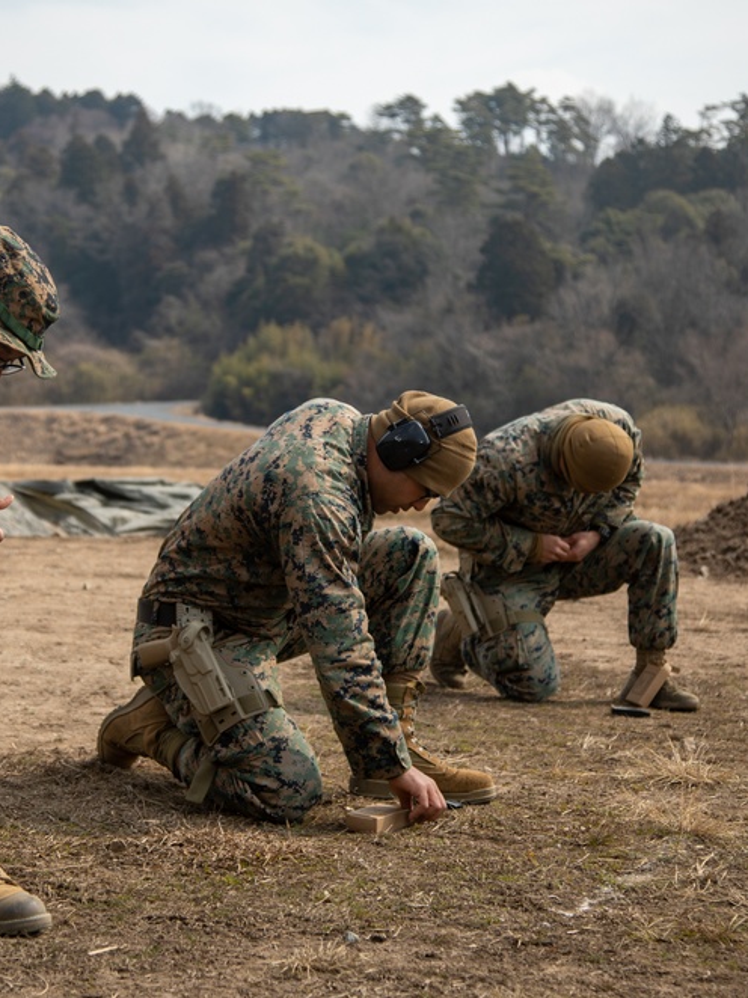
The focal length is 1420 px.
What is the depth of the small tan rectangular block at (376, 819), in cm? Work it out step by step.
Opposite edges: (344, 824), (408, 814)
Actual span ≈ 20.7 cm
Apparent span = √((408 − 344)² + (824 − 814)²) = 65 px
Distance from the camera = focal length × actual span / apparent span = 1420 × 20.7 / 65 = 452.2 cm
